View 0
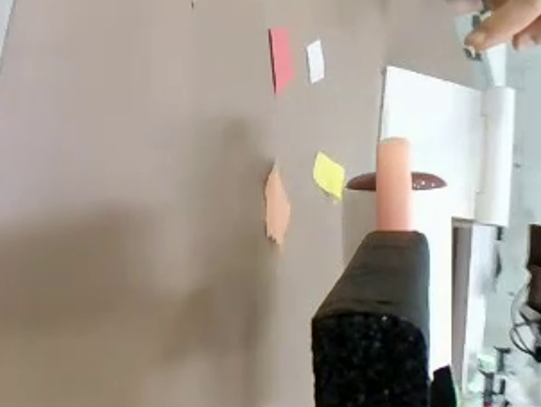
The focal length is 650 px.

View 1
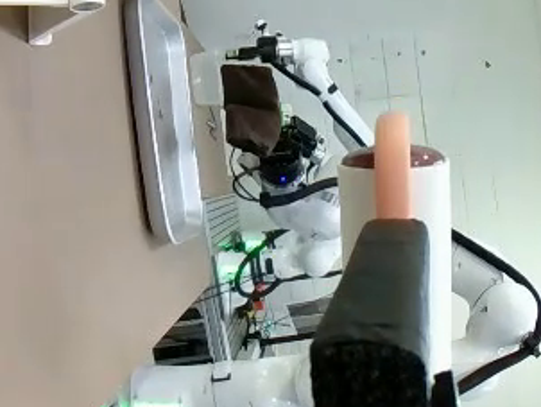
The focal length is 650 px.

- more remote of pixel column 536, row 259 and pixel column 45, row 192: pixel column 536, row 259
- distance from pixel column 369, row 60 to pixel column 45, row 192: 361.6 centimetres
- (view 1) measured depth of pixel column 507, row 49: 378.7 centimetres
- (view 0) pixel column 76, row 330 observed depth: 17.1 centimetres
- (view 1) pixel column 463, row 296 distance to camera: 106.9 centimetres
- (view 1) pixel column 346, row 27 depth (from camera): 394.3 centimetres
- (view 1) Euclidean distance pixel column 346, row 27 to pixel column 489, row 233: 157.7 centimetres
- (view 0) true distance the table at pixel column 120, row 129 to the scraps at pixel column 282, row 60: 12.1 centimetres
